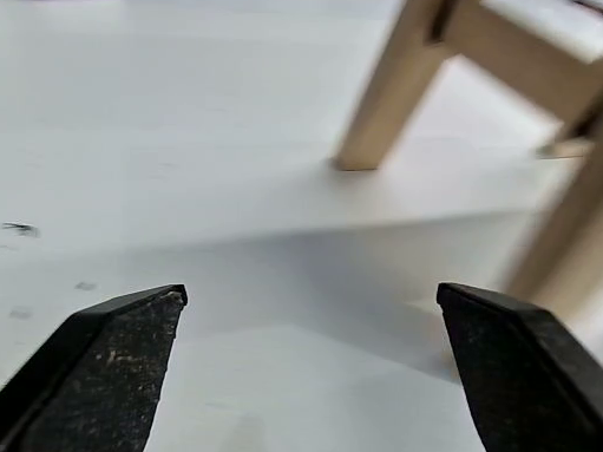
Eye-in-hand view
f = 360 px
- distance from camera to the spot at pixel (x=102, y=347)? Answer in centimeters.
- The camera is 6.2 centimeters from the spot at pixel (x=102, y=347).
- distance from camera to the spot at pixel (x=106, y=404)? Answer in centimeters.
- The camera is 6.1 centimeters from the spot at pixel (x=106, y=404).
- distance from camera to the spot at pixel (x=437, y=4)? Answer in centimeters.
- The camera is 20.0 centimeters from the spot at pixel (x=437, y=4).
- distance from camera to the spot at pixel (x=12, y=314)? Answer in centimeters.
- The camera is 15.6 centimeters from the spot at pixel (x=12, y=314).
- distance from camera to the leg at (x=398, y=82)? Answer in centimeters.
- The camera is 23.1 centimeters from the leg at (x=398, y=82).
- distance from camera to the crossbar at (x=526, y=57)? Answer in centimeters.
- The camera is 16.3 centimeters from the crossbar at (x=526, y=57).
